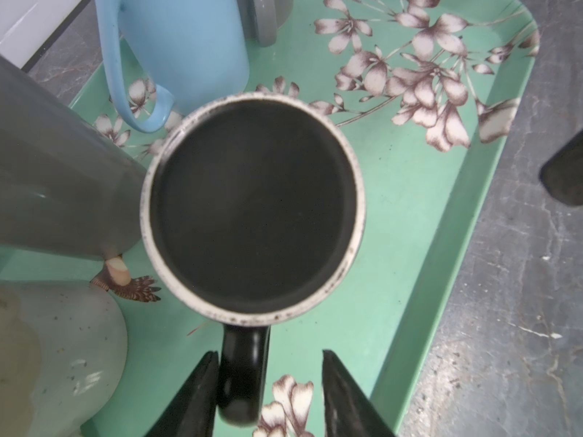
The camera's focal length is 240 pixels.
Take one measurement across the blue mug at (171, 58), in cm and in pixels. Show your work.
True span ≈ 9.5 cm
Opposite edges: (104, 69), (244, 47)
Apparent span = sqrt((244 - 104)^2 + (69 - 47)^2) = 142 px
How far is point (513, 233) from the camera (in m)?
0.178
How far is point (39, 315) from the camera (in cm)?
11.8
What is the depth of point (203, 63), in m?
0.164
